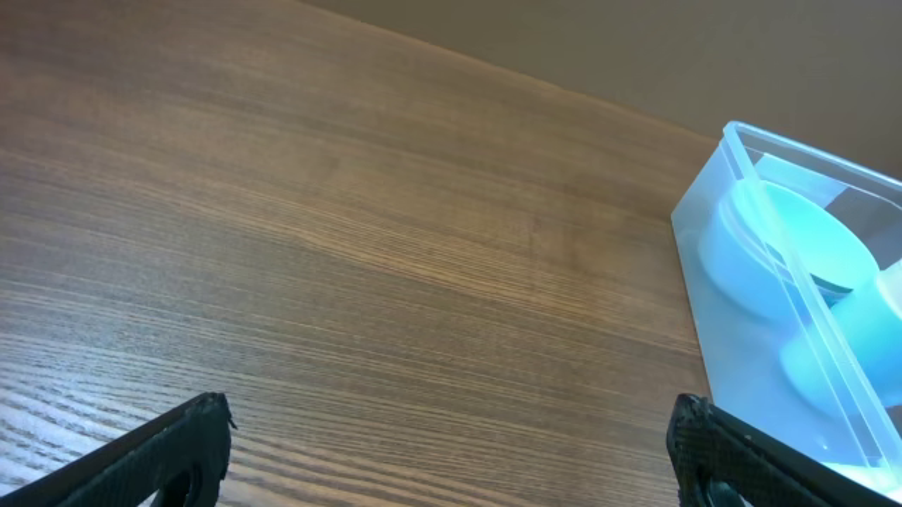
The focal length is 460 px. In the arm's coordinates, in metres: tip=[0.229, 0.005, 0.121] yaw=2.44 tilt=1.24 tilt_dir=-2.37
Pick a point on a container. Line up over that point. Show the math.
Container: at (819, 366)
Spot straight below the gripper: below the image
Offset right in the image ~ 0.209 m
Offset up in the image ~ 0.077 m
Image right, in the arm's axes = (cos(yaw), sin(yaw)) = (cos(2.44), sin(2.44)) = (-0.764, 0.645)
Image up, in the arm's axes = (-sin(yaw), cos(yaw)) = (-0.645, -0.764)
Move = offset right * image right + offset up * image up = 0.209 * (-0.764, 0.645) + 0.077 * (-0.645, -0.764) = (-0.209, 0.076) m
Goal = tip + move = (0.229, 0.005) + (-0.209, 0.076) = (0.020, 0.081) m
Length of the move = sqrt((-0.209)**2 + 0.076**2) = 0.222 m
Lined up before moving (within 0.02 m)? 0.222 >= 0.02, so no
